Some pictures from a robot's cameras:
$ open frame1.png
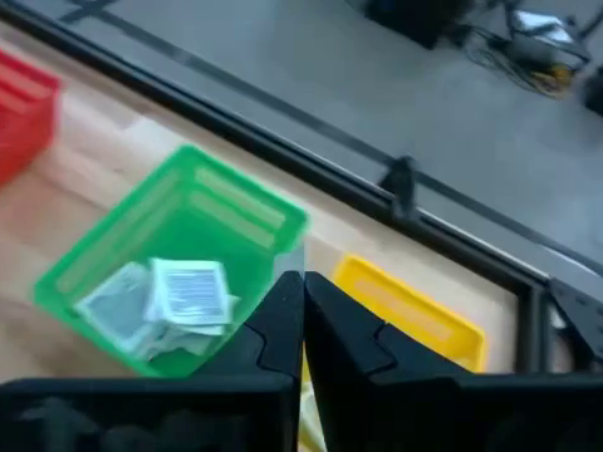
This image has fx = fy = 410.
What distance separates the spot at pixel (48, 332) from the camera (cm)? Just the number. 25.4
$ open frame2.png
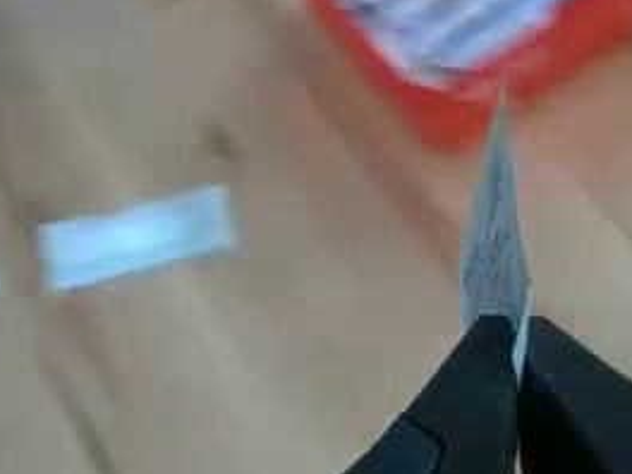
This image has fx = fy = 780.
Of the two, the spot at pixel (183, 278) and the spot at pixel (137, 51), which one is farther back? spot at pixel (137, 51)
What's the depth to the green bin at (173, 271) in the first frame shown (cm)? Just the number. 27.8
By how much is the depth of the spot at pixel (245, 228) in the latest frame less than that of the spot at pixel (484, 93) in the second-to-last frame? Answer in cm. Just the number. 204.8
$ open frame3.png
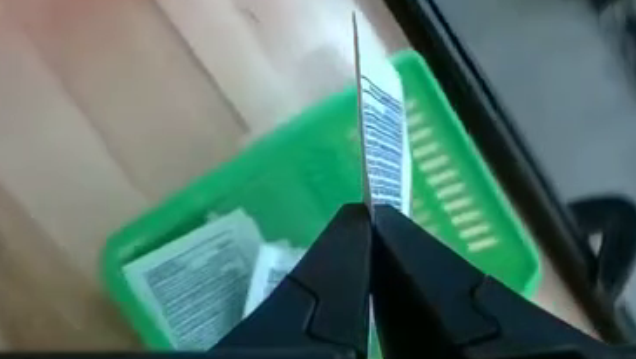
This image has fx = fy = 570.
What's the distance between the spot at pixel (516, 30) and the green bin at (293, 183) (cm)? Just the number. 202.9
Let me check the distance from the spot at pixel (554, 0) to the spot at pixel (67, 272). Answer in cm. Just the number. 245.1
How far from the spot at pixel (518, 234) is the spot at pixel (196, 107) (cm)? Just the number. 14.5
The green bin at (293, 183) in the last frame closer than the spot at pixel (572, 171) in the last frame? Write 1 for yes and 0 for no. 1
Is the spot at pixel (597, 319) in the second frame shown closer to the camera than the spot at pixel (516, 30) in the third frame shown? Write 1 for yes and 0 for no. 1
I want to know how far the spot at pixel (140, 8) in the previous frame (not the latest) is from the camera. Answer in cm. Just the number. 31.7
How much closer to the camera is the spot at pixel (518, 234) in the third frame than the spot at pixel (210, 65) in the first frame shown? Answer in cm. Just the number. 157.1
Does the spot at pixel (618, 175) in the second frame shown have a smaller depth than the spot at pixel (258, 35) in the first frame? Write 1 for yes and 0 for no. 1
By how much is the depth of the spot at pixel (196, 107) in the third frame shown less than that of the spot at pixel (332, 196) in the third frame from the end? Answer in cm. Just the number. 16.2
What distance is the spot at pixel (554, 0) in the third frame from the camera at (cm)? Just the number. 226.7
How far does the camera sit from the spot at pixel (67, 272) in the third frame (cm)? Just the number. 18.9
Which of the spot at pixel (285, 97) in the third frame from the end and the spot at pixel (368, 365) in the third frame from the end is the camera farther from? spot at pixel (285, 97) in the third frame from the end
